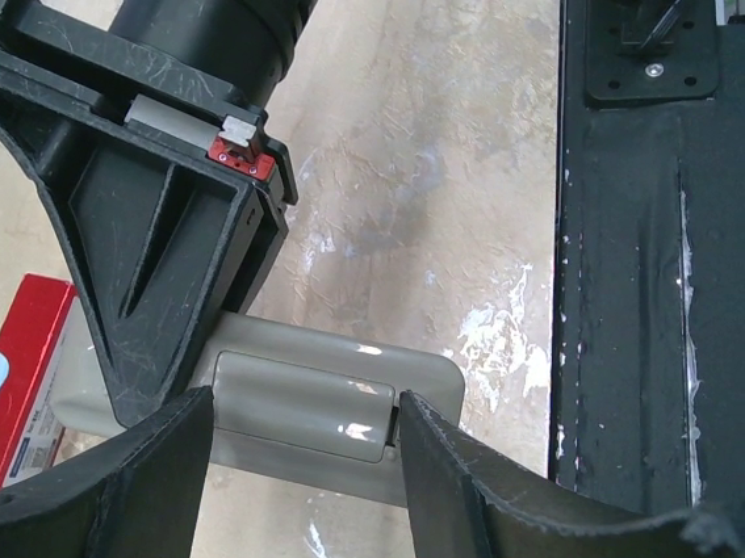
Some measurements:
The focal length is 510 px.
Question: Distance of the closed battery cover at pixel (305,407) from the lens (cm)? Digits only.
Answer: 15.0

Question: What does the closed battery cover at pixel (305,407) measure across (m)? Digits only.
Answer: 0.022

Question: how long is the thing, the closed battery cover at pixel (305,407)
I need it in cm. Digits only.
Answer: 5.3

